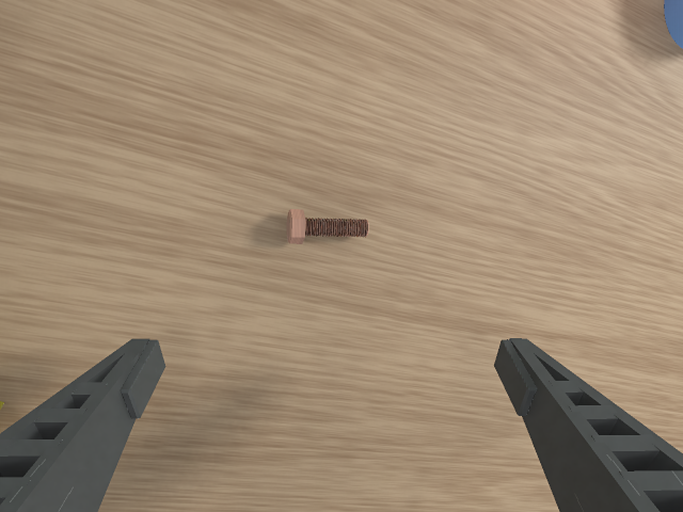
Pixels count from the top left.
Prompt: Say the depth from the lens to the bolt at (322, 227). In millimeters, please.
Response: The camera is 121mm from the bolt at (322, 227).

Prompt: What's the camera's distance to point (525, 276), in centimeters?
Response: 15.2cm, roughly.

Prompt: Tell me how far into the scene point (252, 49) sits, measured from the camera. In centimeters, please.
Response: 11.5cm, roughly.

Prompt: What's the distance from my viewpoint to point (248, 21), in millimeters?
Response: It's about 113mm away.

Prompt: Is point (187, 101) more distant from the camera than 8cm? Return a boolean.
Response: True

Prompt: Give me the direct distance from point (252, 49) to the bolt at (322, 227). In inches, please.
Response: Around 2.2in.

